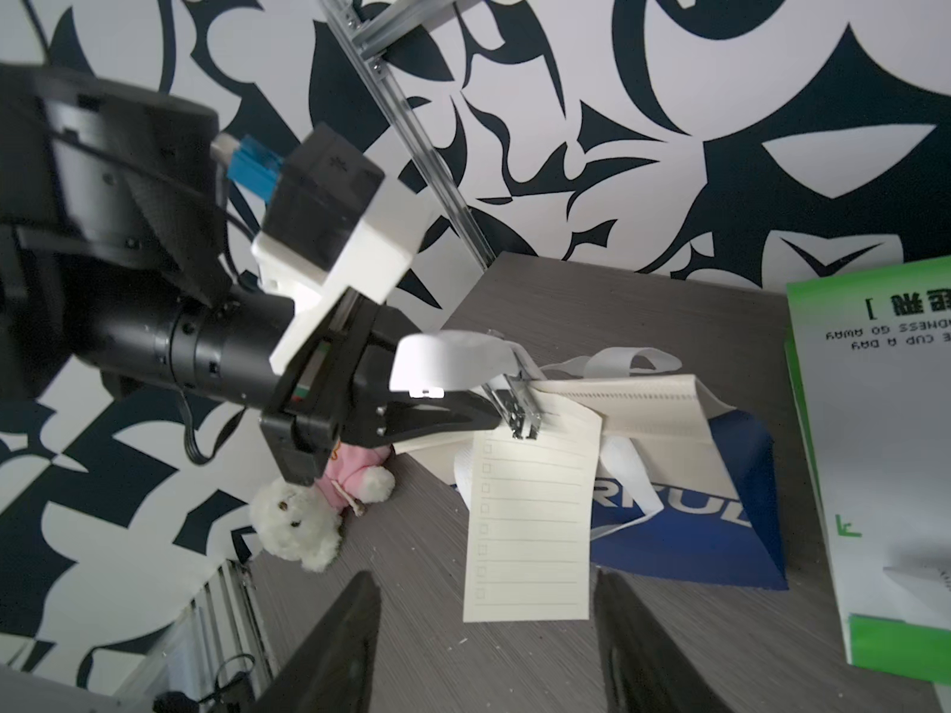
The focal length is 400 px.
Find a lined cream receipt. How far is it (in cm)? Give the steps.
Pixel: (533, 478)
Endpoints: (524, 620), (540, 392)
Apparent size = √((540 − 524)² + (620 − 392)²) = 229 px
Real size ≈ 11.7 cm
Depth = focal length × real size ÷ apparent size = 400 × 11.7 ÷ 229 = 20.4 cm
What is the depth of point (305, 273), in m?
0.138
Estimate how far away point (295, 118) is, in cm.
59.6
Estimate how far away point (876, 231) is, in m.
0.374
